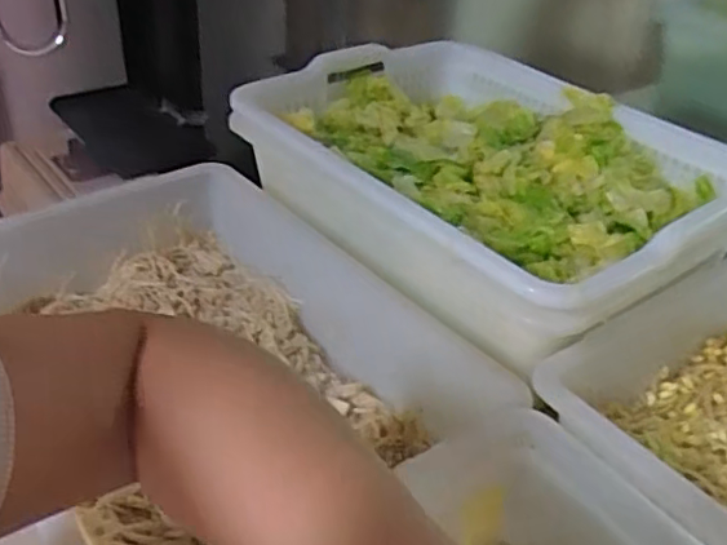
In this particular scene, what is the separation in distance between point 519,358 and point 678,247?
0.136 meters

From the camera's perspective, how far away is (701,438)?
0.530 metres

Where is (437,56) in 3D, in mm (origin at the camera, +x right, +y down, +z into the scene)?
(92, -269, 930)

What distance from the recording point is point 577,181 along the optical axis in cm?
70.6

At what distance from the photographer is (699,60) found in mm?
1235

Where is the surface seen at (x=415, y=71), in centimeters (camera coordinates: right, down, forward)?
(6.4, -25.0, 92.8)

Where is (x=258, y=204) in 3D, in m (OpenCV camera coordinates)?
(-0.098, -0.063, 0.702)

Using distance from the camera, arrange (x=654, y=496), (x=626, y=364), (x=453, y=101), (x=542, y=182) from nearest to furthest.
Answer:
(x=654, y=496) < (x=626, y=364) < (x=542, y=182) < (x=453, y=101)

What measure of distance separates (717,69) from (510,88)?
0.546 metres

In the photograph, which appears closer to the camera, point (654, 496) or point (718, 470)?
point (654, 496)

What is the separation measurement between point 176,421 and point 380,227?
319 millimetres

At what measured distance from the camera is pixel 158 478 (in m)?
0.314

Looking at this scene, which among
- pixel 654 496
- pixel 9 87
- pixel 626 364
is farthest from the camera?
pixel 9 87

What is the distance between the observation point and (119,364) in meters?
0.315

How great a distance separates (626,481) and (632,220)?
0.953 feet

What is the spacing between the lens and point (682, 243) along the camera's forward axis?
51.9 centimetres

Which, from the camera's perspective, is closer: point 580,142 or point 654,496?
point 654,496

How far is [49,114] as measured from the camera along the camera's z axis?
1.735 metres

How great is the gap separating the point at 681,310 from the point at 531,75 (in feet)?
1.307

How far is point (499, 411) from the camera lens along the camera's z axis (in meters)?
0.459

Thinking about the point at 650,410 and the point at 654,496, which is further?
the point at 650,410

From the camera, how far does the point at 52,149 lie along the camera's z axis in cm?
174.1

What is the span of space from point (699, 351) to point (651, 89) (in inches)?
33.38
